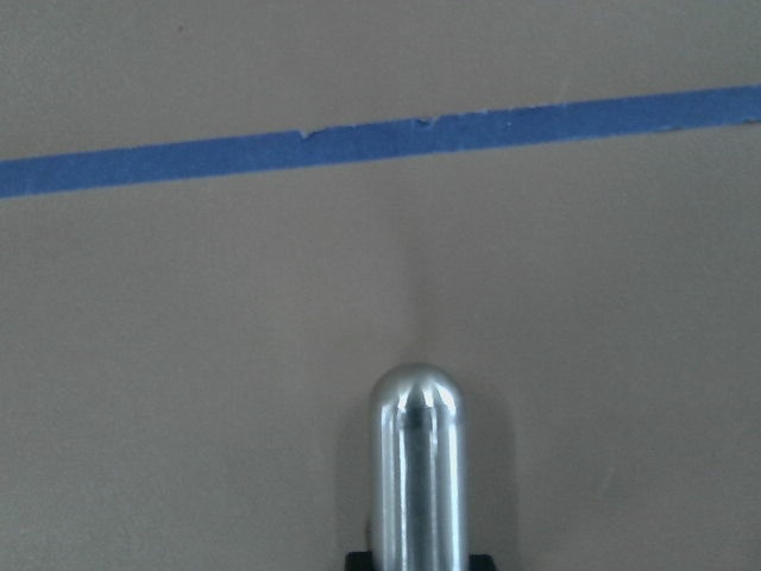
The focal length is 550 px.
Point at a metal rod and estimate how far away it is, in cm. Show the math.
Location: (416, 407)
Endpoints: (372, 467), (465, 467)
Span in the image = 465 - 372 = 93 px
Physical span ≈ 2.5 cm
Depth = focal length * physical span / span in the image = 550 * 2.5 / 93 = 14.8 cm
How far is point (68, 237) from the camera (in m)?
0.151
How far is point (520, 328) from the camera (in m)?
0.153
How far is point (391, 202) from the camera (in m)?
0.150
